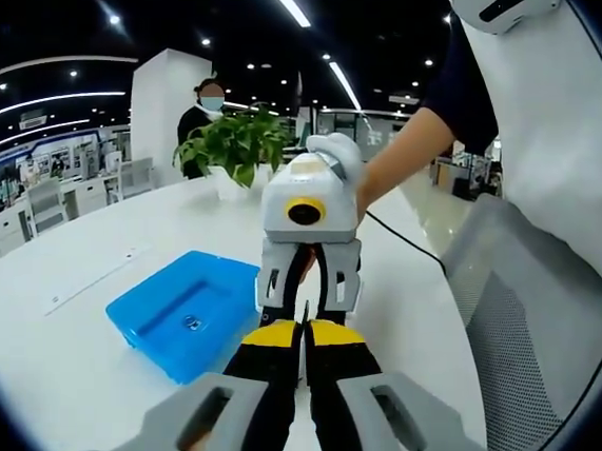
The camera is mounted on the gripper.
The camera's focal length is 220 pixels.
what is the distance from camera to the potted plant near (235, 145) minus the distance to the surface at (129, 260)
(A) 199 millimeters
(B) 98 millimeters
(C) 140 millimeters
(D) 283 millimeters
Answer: (D)
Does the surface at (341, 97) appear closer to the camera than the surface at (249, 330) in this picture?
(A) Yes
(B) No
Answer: (B)
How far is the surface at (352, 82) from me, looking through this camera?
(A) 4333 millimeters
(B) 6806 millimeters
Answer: (A)
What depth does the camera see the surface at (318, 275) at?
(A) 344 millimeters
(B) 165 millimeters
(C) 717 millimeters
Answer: (A)
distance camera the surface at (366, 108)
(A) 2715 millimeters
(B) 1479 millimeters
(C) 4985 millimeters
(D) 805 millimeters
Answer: (C)
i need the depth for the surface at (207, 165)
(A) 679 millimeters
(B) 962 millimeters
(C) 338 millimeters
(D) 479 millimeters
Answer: (A)
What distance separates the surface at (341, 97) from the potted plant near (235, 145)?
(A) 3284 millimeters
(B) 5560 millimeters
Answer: (B)
